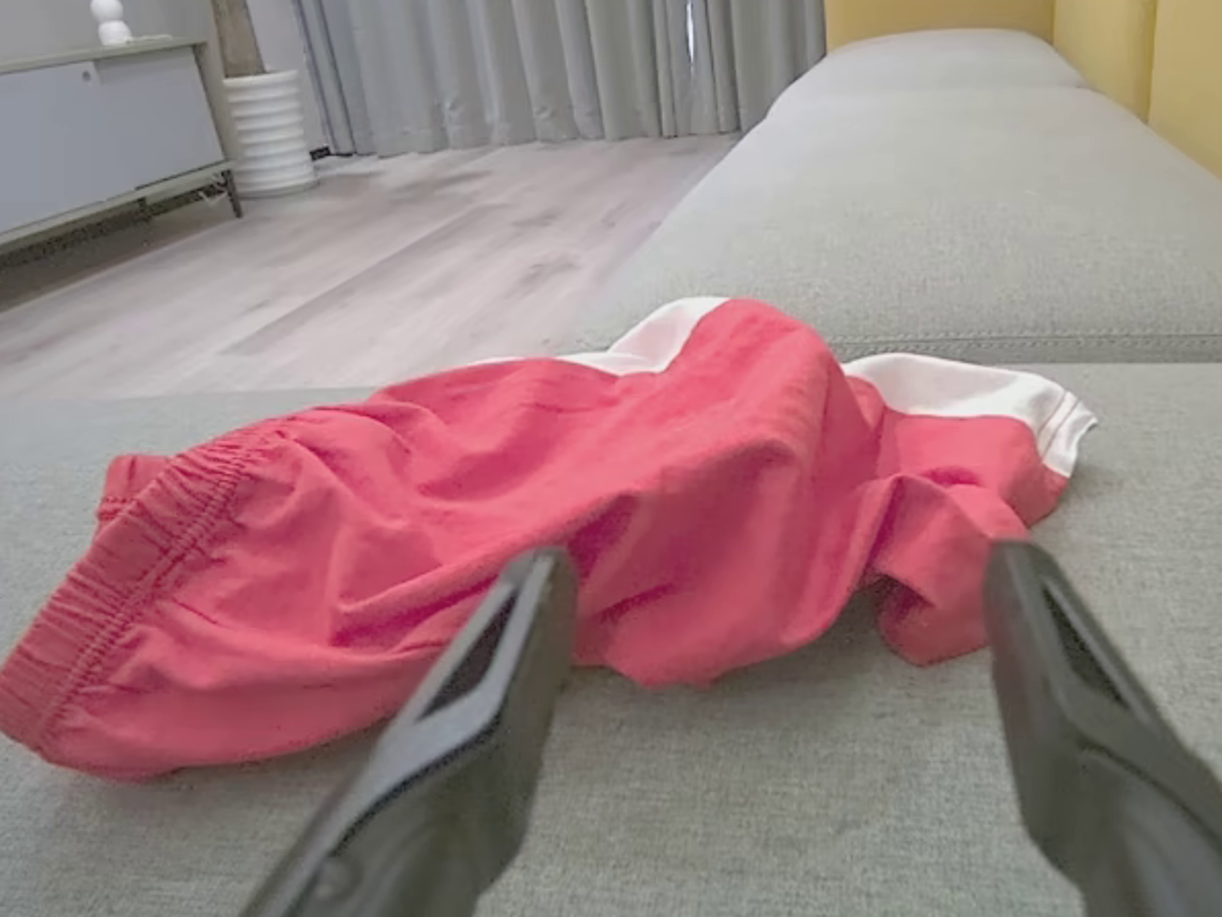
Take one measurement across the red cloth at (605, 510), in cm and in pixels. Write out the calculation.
Physical span ≈ 29.8 cm
Opposite edges: (56, 590), (1077, 443)
Span in the image = sqrt((1077 - 56)^2 + (590 - 443)^2) = 1032 px
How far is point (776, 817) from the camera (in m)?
0.23
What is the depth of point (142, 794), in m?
0.25
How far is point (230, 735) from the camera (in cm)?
23.5
